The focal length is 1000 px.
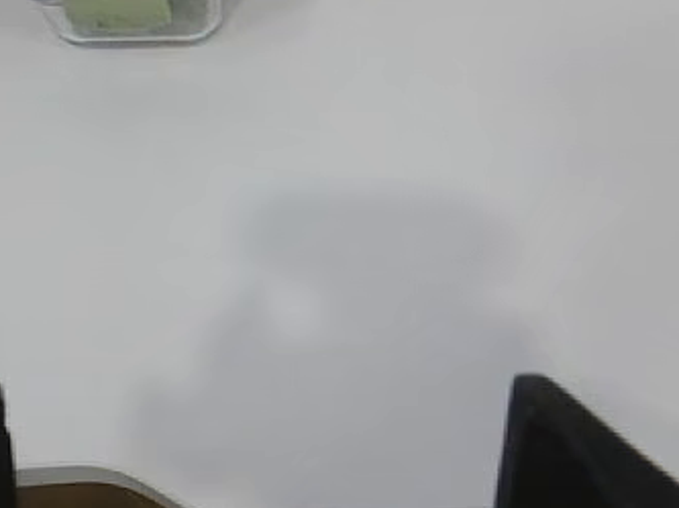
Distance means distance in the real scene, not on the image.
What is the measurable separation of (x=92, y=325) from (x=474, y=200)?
15.9cm

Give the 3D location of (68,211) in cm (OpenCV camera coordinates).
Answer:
(-11.3, -1.8, 41.1)

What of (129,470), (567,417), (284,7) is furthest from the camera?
(284,7)

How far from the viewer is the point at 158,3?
0.423 meters

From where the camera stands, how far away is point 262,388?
366 millimetres

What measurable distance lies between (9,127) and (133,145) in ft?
0.194

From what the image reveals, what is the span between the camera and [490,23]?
1.509 feet

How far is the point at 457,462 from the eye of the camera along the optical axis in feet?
1.147

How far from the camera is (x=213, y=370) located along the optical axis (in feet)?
1.213

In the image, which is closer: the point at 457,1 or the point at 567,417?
the point at 567,417

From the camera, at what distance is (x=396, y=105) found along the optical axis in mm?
436

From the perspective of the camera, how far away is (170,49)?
0.459 m

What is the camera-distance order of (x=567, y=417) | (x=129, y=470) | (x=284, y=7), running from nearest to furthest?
1. (x=567, y=417)
2. (x=129, y=470)
3. (x=284, y=7)

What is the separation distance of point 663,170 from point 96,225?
23.0 cm

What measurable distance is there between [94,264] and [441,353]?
14.2cm

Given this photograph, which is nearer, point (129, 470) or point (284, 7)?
point (129, 470)

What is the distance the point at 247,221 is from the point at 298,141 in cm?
4.5

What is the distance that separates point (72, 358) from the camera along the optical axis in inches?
14.74

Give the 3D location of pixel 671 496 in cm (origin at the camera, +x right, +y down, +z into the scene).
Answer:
(3.0, 2.2, 9.4)

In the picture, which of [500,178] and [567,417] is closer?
[567,417]

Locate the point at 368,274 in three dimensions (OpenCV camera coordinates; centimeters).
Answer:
(1.1, 0.8, 39.1)

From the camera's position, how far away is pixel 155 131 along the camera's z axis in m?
0.433

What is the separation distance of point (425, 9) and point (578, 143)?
0.329 ft
